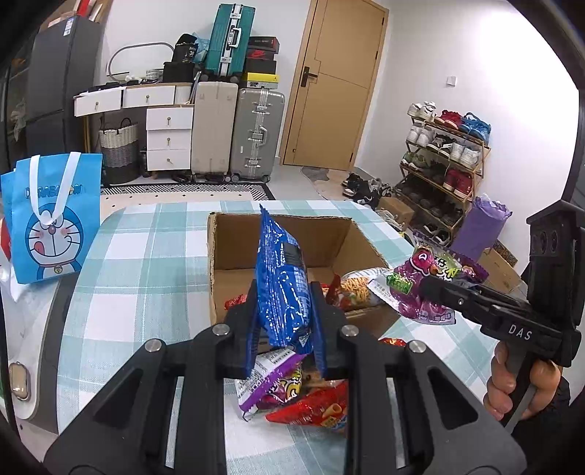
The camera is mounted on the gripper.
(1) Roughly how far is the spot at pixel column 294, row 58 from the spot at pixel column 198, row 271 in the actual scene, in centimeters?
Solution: 268.0
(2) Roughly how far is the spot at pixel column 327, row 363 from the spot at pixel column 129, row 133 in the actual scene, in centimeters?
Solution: 241.5
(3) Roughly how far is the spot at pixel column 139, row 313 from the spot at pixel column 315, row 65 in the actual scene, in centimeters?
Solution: 291.9
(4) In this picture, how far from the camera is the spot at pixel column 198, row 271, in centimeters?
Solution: 42.0
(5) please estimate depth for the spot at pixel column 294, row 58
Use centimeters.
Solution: 208.0
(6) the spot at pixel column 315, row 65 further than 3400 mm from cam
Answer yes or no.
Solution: no
